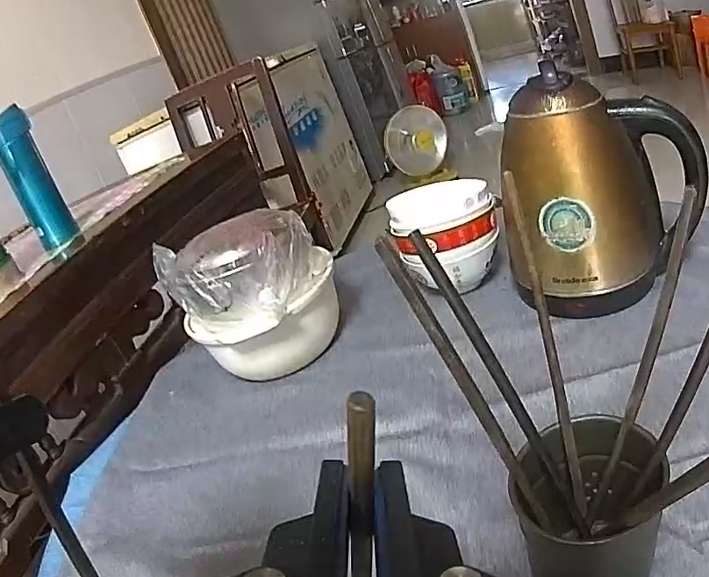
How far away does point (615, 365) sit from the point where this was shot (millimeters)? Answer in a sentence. The distance between the lens and point (615, 365) is 422 millimetres.
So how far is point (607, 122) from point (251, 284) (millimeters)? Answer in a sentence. The distance from point (607, 122) to point (251, 284) is 372 millimetres.
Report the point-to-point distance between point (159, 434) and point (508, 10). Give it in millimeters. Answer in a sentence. Taking depth into account, point (159, 434) and point (508, 10) are 4781 millimetres apart.
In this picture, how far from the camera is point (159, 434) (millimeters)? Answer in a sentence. From the lens, point (159, 434) is about 567 millimetres away.
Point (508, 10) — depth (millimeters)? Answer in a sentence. The range from the camera to point (508, 10) is 4214 millimetres.
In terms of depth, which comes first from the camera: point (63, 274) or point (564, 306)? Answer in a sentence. Between point (63, 274) and point (564, 306), the one that comes first in depth is point (564, 306).
